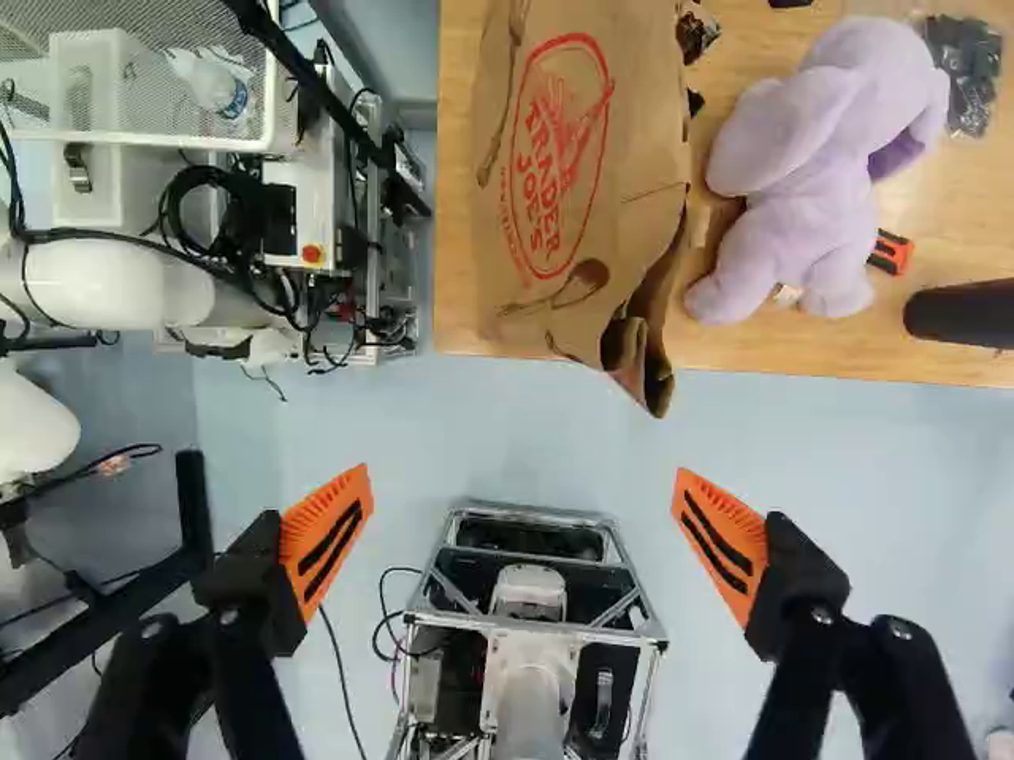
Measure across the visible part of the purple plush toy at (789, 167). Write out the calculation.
True size ≈ 17.5 cm
Edges: (716, 137), (875, 202)
Size in pixels = sqrt((875 - 716)^2 + (202 - 137)^2) = 172 px
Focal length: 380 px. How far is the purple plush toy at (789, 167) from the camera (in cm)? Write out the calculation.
Distance from the camera = focal length * true size / size in pixels = 380 * 17.5 / 172 = 38.7 cm
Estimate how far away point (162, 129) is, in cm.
61.0
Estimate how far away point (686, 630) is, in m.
1.408
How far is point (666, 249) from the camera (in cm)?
20.8
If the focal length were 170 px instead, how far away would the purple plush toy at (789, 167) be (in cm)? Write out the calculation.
Distance from the camera = focal length * true size / size in pixels = 170 * 17.5 / 172 = 17.3 cm
